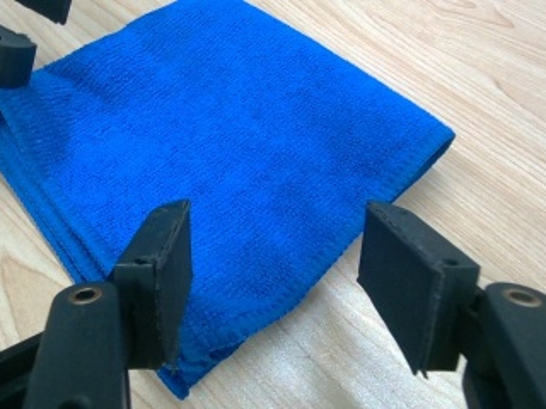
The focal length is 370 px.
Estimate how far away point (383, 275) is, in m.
0.09
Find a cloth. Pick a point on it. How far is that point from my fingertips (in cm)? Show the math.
Where the fingertips would meet: pixel (274, 225), depth ≈ 11.2 cm
Cloth: pixel (226, 109), depth ≈ 16.3 cm
Ahead = object depth − fingertip depth = 16.3 − 11.2 = 5.1 cm
Right of the fingertips ≈ -1.7 cm
Down from the fingertips ≈ -4.8 cm
Total distance = √(ahead² + right² + down²) = √(5.1² + (-1.7)² + (-4.8)²) = 7.2 cm
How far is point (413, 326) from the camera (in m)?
0.07
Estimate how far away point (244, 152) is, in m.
0.15
